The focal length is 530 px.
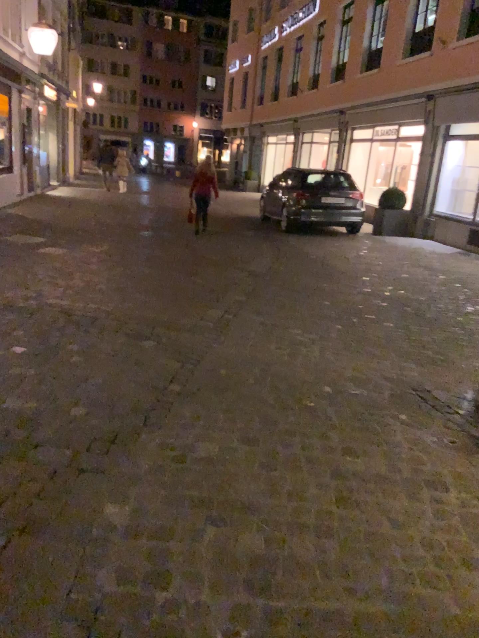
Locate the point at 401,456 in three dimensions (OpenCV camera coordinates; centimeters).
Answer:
(80, 71, 260)

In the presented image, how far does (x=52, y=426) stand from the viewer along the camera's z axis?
2688 millimetres

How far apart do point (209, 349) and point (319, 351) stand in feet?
2.73

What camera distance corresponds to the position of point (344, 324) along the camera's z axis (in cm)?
478

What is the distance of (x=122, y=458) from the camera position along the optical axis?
248 cm

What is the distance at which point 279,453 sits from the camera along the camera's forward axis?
258 cm

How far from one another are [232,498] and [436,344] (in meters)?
2.80

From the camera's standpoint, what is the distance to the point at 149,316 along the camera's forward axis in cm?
466

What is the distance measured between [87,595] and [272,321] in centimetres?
326

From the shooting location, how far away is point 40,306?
4.61 meters

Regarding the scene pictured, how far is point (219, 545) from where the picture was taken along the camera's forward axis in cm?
193

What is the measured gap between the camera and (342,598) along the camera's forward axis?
1.74 metres

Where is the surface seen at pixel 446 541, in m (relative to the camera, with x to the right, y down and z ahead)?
(0.79, 0.87, 2.03)

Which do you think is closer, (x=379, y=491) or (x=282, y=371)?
(x=379, y=491)

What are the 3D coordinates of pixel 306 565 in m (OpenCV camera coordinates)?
(0.24, 0.89, 1.86)

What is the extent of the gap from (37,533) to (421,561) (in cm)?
140

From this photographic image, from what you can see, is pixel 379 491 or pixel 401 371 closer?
pixel 379 491

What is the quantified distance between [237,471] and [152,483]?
1.27ft

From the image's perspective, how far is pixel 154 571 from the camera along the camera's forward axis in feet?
5.94

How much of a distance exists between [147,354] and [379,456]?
6.00ft
